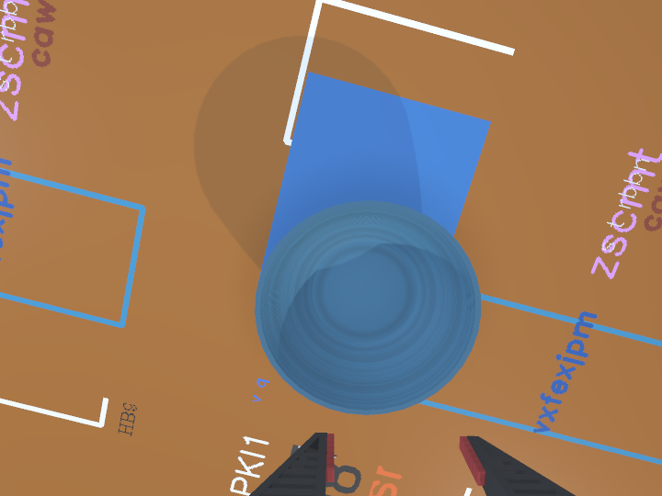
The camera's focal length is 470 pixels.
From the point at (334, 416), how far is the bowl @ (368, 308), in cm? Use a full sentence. The actual distance between the point at (334, 416) and the bowl @ (368, 308) is close to 7.9 centimetres.
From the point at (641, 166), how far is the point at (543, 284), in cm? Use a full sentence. The actual distance between the point at (641, 166) and the point at (543, 284) is close to 8.5 centimetres.
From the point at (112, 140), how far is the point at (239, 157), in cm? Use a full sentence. The actual distance between the point at (112, 140) and the point at (239, 157) is close to 7.4 centimetres.
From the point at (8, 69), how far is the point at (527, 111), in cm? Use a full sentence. The actual distance between the point at (8, 69) and the point at (527, 111) is close to 29.3 centimetres.
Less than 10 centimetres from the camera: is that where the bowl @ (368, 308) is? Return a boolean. False
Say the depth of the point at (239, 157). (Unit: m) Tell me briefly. The point at (239, 157) is at a depth of 0.271 metres.
